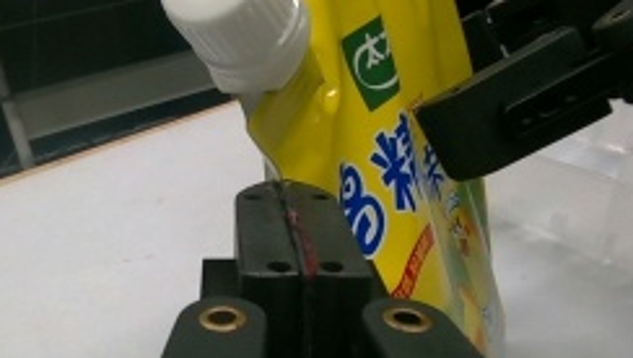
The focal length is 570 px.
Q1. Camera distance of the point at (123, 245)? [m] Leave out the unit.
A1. 0.357

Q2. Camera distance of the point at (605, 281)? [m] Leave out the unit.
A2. 0.311

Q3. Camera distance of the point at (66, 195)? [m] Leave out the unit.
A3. 0.421

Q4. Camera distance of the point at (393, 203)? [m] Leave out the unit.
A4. 0.130

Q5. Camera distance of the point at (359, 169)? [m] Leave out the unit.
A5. 0.129

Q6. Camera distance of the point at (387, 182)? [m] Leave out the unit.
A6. 0.131

